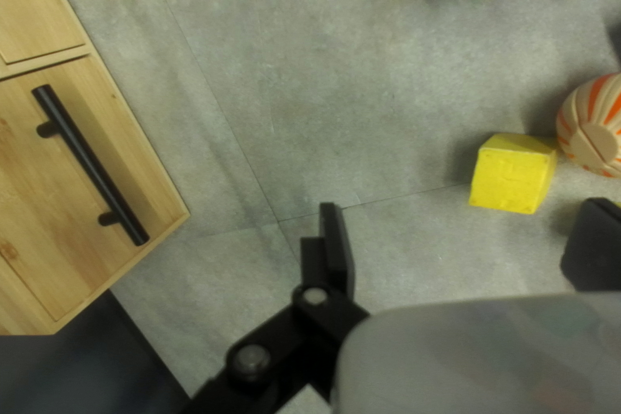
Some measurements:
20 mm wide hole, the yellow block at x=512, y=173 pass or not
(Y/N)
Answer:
N.
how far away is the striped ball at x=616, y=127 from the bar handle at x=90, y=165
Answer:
310 mm.
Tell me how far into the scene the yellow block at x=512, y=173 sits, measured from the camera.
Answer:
241 mm.
